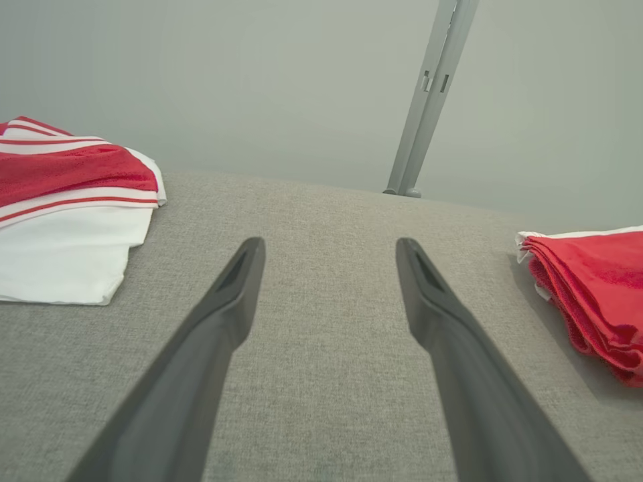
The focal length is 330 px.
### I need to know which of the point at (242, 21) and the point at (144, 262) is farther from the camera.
point at (242, 21)

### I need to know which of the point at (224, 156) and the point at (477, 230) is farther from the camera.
point at (224, 156)

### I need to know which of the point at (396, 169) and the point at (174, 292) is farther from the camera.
point at (396, 169)

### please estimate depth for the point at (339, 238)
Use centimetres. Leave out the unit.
30.9

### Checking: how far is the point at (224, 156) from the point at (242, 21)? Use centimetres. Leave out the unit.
23.4

